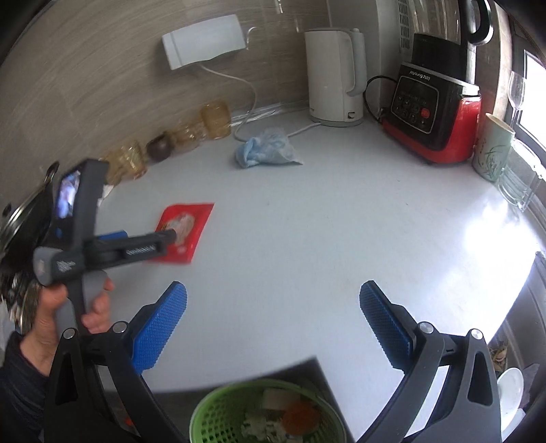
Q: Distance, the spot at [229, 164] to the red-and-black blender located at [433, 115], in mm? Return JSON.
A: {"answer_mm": 420}
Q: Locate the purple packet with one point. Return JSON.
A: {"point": null}
